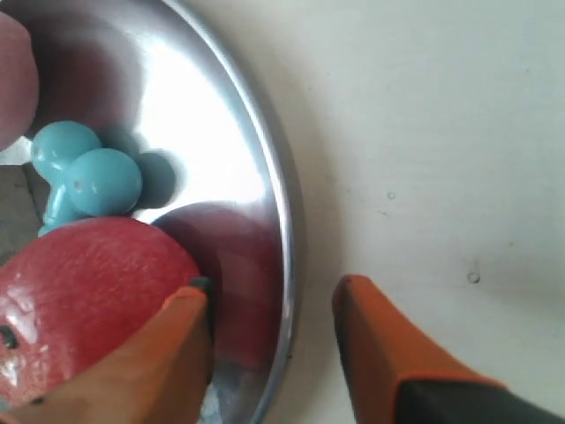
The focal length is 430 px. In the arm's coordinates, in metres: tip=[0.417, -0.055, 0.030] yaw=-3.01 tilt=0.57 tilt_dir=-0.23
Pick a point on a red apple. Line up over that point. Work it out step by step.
Red apple: at (85, 286)
Going straight down, the gripper lands at: (349, 259)
Gap right in the picture ≈ -0.068 m
Gap up in the picture ≈ -0.004 m
Picture right, in the arm's axes = (cos(yaw), sin(yaw)) = (cos(-3.01), sin(-3.01)) = (-0.991, -0.131)
Picture up, in the arm's axes = (-sin(yaw), cos(yaw)) = (0.131, -0.991)
Move = gap right × picture right + gap up × picture up = -0.068 × (-0.991, -0.131) + (-0.004) × (0.131, -0.991) = (0.067, 0.013) m
Target = tip + move = (0.417, -0.055) + (0.067, 0.013) = (0.484, -0.042) m
Length of the move = √(0.067² + 0.013²) = 0.068 m
Lined up to begin with (within 0.02 m)? 0.068 ≥ 0.02, so no
